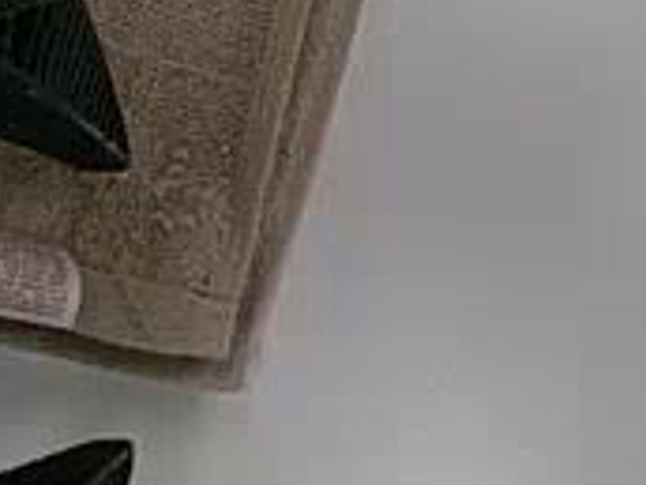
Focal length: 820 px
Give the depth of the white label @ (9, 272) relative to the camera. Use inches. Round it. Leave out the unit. 7
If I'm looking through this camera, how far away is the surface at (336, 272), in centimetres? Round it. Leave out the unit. 24
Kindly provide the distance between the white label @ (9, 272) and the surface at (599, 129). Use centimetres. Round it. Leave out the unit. 19
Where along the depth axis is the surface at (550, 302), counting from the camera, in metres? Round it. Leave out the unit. 0.27
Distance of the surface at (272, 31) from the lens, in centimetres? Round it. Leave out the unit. 22
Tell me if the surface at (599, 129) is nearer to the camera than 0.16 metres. no
